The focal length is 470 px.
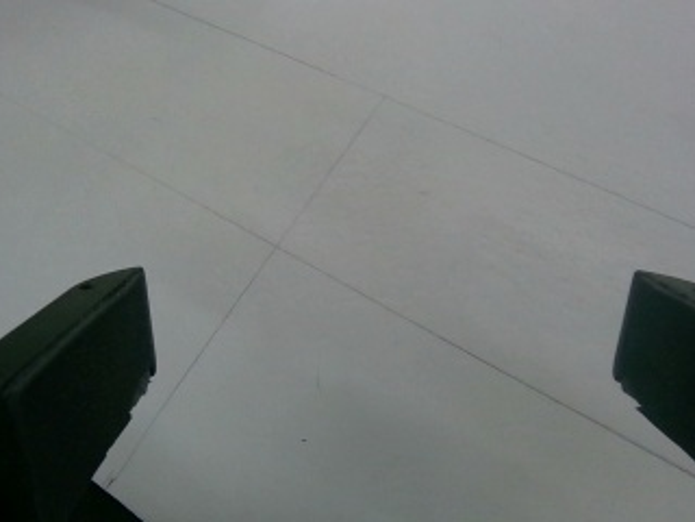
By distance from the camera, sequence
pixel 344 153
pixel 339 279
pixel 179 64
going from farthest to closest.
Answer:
pixel 179 64, pixel 344 153, pixel 339 279

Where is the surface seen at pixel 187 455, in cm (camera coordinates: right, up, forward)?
(-5.8, -7.0, 16.9)

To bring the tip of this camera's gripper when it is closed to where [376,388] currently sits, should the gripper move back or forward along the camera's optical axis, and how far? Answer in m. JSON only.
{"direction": "forward", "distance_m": 0.063}

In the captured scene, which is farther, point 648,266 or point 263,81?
point 263,81

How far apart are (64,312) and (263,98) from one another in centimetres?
18.2

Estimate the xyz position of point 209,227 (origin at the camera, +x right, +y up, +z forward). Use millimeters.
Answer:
(-60, 15, 205)

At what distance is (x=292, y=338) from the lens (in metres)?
0.185

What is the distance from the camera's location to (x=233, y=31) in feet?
0.822

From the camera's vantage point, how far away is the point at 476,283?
190 mm

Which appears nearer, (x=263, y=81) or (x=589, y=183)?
(x=589, y=183)

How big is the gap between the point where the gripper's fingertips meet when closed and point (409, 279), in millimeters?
82

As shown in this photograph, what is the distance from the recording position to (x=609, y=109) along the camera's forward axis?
22.1cm

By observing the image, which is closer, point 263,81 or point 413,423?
point 413,423

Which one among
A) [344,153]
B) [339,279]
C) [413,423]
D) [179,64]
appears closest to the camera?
[413,423]

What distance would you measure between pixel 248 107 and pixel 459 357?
0.500 feet

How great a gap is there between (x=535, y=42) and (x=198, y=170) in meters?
0.179

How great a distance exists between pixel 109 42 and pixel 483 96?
19.9 cm

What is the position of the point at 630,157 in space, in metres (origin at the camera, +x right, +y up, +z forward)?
(0.126, 0.046, 0.211)

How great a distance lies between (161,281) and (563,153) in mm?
184

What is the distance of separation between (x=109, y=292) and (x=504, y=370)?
144mm

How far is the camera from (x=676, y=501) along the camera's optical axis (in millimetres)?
158

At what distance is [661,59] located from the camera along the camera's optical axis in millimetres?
232

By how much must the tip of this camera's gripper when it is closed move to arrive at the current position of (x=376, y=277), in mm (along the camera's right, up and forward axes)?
(5, 0, 80)

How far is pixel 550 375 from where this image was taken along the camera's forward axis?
176 millimetres

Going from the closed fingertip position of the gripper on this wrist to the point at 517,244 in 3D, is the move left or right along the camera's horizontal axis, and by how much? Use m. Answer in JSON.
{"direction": "right", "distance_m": 0.064}

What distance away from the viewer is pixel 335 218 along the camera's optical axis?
8.05 inches

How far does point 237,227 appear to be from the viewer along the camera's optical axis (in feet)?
0.670
